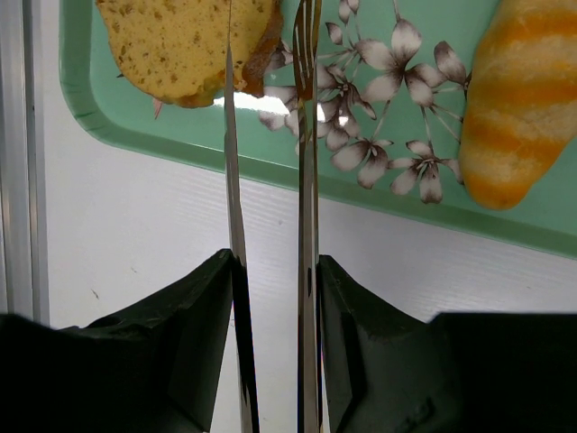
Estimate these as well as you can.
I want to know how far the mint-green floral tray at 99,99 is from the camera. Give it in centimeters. About 25.5 cm.
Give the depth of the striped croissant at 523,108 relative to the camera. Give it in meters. About 0.177 m.
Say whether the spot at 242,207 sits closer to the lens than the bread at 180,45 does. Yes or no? No.
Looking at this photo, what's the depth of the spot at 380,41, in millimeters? About 211 mm.
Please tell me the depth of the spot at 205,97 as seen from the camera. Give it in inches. About 9.0 in.
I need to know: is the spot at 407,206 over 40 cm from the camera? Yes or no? No.
